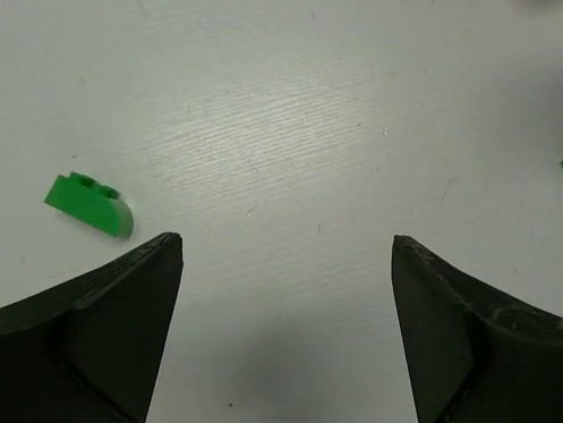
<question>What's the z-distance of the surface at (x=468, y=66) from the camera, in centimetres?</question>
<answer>31.7</answer>
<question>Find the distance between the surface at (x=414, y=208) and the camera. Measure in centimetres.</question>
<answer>31.1</answer>
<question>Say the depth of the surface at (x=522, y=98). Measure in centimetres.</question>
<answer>31.8</answer>
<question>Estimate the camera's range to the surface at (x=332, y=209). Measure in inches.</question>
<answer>12.2</answer>
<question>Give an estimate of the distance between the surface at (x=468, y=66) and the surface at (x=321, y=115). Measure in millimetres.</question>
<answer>117</answer>
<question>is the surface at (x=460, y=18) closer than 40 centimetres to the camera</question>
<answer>Yes</answer>
